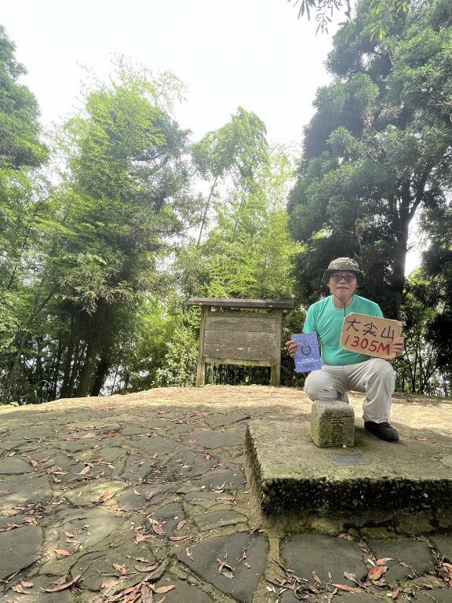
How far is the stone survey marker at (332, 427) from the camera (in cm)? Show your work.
Edges: (332, 401), (332, 447)
Physical size parallel to the image plane ≈ 30.5 cm
Size in the image = 447 − 401 = 46 px
Focal length ≈ 320 px
Distance from the camera = focal length × physical size ÷ size in the image = 320 × 30.5 ÷ 46 = 212.2 cm
